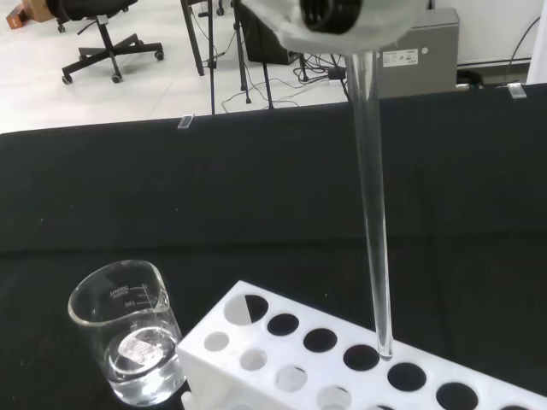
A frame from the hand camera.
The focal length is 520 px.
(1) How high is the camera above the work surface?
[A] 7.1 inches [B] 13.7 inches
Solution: [B] 13.7 inches
